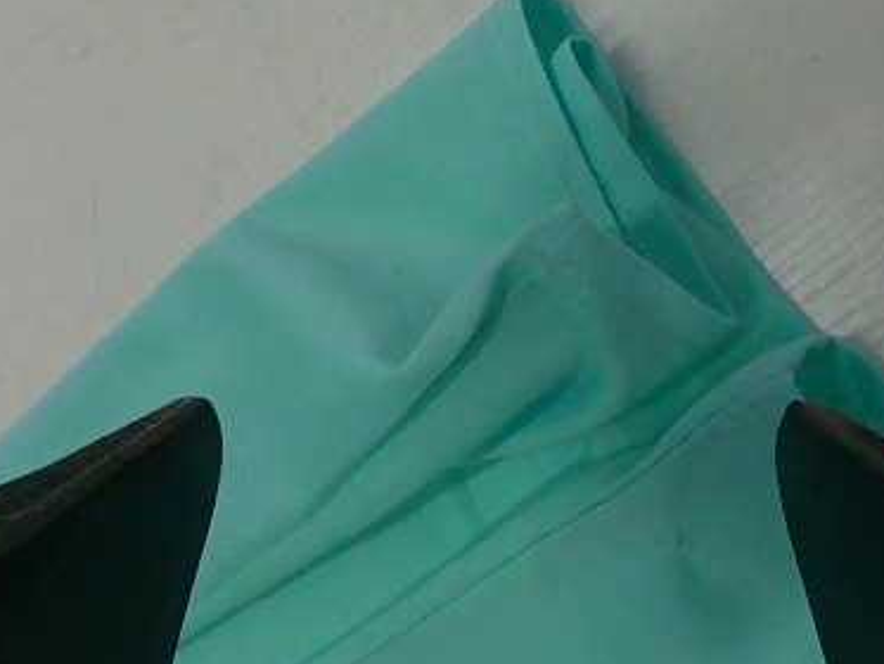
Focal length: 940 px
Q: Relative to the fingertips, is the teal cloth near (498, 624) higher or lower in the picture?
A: Lower
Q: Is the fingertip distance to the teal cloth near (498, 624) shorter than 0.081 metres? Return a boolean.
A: False
